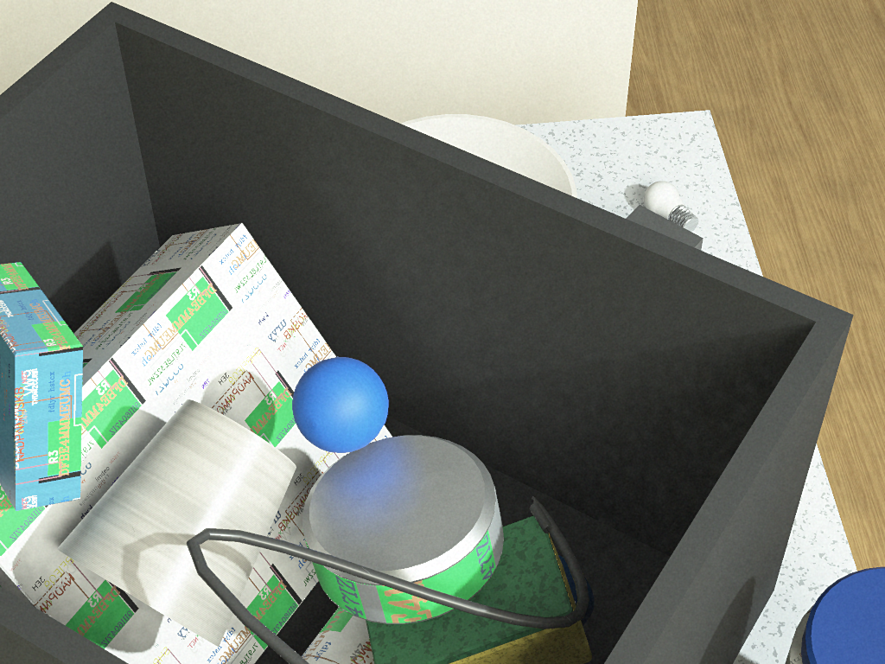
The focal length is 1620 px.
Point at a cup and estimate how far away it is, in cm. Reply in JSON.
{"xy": [176, 507], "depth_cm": 66.5}
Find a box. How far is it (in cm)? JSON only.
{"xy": [37, 396], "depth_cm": 64.8}
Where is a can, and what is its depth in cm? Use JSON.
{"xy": [404, 526], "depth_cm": 68.5}
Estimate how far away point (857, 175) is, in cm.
219.2
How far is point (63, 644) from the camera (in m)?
0.579
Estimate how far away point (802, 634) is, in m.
0.679
